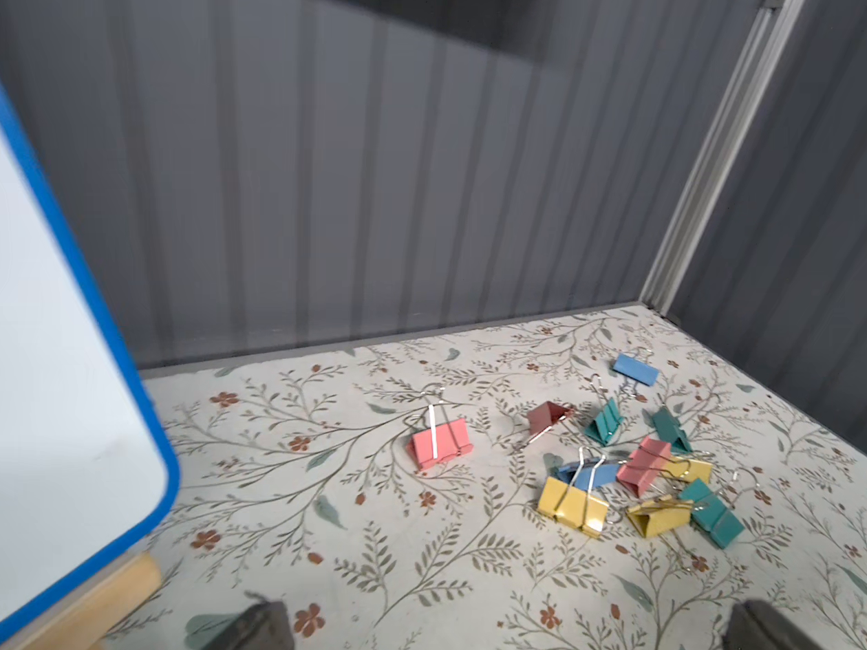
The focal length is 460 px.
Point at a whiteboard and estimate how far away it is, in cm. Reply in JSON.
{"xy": [9, 464], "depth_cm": 15.0}
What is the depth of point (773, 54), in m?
0.627
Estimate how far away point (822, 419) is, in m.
0.654
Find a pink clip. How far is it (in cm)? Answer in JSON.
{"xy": [647, 461], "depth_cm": 40.0}
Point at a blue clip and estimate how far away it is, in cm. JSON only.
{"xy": [628, 367], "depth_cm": 55.2}
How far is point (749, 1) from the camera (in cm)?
59.6
